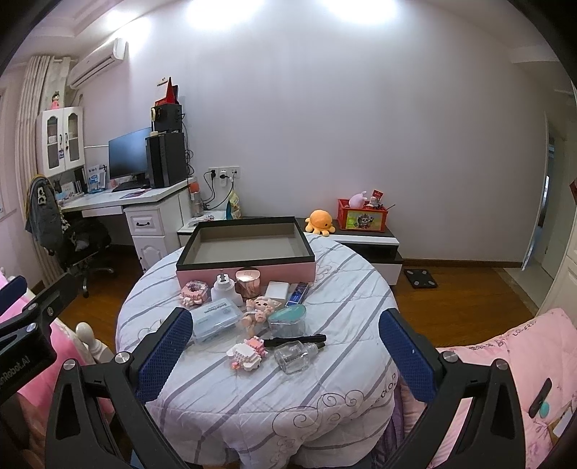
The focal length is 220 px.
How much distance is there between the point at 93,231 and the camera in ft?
4.562

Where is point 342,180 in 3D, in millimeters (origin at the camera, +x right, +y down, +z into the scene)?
(425, -492, 1549)

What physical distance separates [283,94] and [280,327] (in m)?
1.542

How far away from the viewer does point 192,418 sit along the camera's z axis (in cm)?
20.2

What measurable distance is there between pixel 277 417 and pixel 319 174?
5.063ft

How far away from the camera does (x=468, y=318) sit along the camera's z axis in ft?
3.822

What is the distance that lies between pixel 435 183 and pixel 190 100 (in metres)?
2.054

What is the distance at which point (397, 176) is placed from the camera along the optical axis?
4.885 ft

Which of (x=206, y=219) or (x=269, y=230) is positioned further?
(x=206, y=219)

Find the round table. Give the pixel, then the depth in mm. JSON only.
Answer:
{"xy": [343, 375], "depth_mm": 259}

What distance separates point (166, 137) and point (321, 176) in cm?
112.6

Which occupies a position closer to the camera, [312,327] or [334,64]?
[312,327]

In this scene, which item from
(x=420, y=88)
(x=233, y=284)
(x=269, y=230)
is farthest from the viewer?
(x=420, y=88)

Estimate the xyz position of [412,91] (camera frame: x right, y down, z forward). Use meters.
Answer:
(0.968, -1.184, 1.163)

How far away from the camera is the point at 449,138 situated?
50.30 inches

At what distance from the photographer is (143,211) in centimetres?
117.0

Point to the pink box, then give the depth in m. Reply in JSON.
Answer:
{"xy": [288, 272], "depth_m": 0.443}

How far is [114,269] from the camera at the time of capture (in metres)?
1.688

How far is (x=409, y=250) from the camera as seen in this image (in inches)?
68.71
